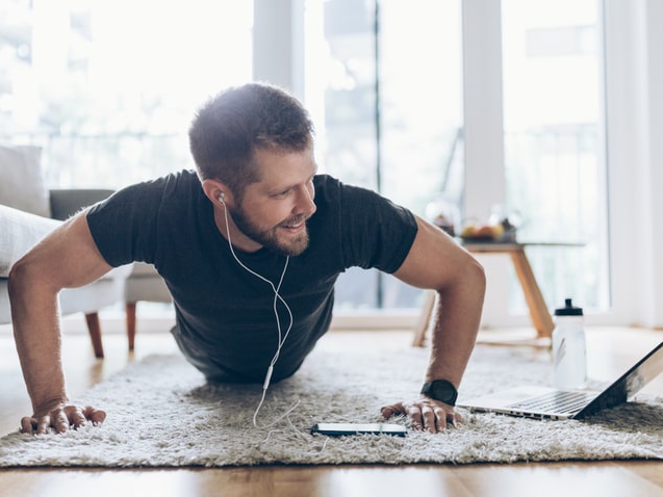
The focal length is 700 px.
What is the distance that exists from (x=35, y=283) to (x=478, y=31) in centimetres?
287

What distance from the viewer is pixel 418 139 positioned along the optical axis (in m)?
3.61

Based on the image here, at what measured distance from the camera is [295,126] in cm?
110

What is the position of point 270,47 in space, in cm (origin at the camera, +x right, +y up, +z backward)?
(-30, 99, -343)

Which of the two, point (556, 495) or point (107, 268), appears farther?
point (107, 268)

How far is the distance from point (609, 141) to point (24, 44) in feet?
9.73

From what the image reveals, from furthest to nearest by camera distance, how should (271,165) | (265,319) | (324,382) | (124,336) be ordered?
1. (124,336)
2. (324,382)
3. (265,319)
4. (271,165)

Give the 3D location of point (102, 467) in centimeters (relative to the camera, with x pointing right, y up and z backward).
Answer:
(-30, -29, -91)

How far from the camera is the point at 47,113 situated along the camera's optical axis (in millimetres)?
3502

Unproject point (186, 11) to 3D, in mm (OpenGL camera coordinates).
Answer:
(-740, 1211, -3556)

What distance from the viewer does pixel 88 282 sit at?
120 cm

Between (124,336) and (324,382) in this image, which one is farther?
(124,336)

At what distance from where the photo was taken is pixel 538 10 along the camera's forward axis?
362 centimetres

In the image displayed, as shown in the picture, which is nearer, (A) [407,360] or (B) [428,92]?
(A) [407,360]

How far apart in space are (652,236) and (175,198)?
9.12 feet

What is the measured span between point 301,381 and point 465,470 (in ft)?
2.57

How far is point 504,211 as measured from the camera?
8.44 feet

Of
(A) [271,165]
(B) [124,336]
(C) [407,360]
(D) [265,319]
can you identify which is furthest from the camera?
(B) [124,336]

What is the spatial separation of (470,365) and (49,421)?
1.26 metres

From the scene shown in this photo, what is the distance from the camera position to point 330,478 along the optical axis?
2.83 feet

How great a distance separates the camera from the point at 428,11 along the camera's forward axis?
358 cm

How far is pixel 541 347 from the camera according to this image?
233 cm

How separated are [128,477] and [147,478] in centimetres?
3
